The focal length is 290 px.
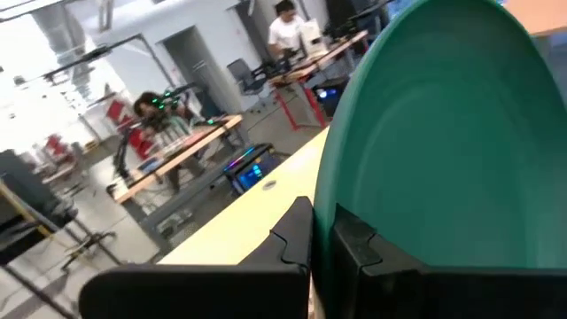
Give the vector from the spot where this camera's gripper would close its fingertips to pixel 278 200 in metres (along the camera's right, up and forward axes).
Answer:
(-0.041, -0.133, 1.035)

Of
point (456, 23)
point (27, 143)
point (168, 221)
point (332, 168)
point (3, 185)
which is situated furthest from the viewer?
point (27, 143)

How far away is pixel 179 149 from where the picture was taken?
2.594 metres

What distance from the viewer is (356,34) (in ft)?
12.006

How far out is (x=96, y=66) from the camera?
3.594 metres

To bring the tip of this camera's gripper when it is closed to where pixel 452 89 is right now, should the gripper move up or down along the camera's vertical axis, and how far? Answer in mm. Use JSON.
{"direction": "up", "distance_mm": 60}

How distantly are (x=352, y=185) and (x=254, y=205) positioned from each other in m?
1.110

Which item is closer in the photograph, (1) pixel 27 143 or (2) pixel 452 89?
(2) pixel 452 89

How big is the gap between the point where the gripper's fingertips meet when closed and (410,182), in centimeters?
6.5

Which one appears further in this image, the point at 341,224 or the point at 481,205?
the point at 481,205

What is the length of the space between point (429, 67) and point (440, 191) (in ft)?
0.219

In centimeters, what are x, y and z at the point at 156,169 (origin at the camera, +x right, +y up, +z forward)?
(-106.8, -6.0, 235.0)

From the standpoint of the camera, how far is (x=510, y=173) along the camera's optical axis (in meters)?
0.181

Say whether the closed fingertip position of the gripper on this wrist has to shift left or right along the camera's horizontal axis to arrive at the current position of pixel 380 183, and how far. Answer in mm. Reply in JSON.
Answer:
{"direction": "right", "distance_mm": 35}

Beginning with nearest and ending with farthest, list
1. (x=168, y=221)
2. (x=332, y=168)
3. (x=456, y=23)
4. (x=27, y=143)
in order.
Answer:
(x=332, y=168), (x=456, y=23), (x=168, y=221), (x=27, y=143)

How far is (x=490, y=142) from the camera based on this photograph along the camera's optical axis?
0.174 metres

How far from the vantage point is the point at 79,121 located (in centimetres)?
365.8

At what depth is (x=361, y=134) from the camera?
129 mm

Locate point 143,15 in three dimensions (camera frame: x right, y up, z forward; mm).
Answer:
(-2053, 2117, 4096)

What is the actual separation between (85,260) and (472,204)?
149.30 inches

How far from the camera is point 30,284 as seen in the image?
2.203 meters

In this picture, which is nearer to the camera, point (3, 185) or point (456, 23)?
point (456, 23)

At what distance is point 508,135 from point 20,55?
4.642 m

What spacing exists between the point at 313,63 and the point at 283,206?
2.733 metres

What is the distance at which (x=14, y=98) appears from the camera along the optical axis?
3.289 meters

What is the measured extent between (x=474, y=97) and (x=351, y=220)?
5.42 inches

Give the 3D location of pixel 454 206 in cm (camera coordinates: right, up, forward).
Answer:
(9.3, -2.4, 15.9)
